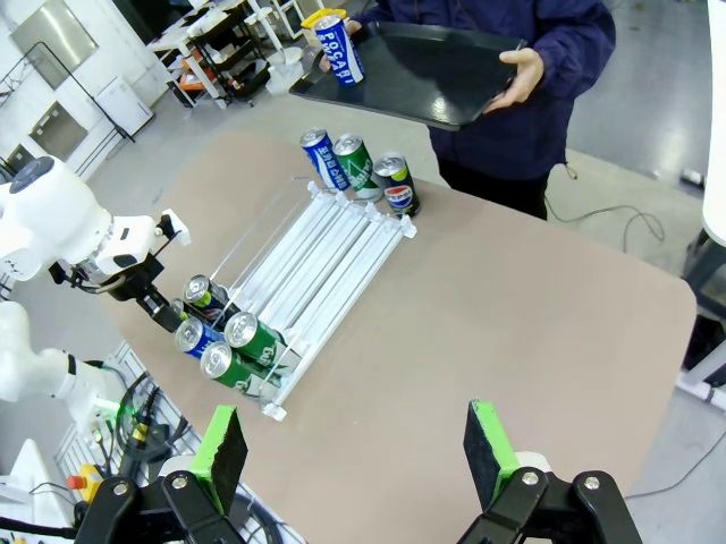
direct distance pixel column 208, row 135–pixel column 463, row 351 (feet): 9.5
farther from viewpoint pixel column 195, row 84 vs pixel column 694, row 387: pixel column 195, row 84
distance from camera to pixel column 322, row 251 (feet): 2.3
